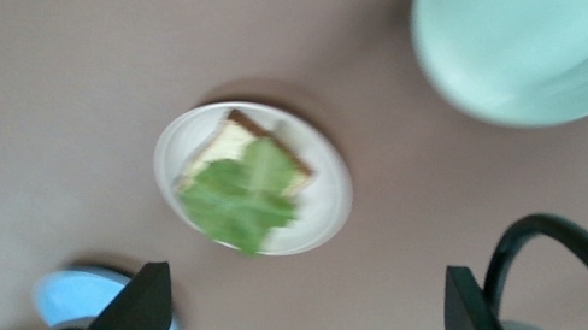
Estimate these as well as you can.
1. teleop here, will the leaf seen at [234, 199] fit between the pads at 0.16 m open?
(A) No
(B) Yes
(B) Yes
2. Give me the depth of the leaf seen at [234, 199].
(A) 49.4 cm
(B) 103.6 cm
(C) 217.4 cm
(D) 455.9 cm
(A) 49.4 cm
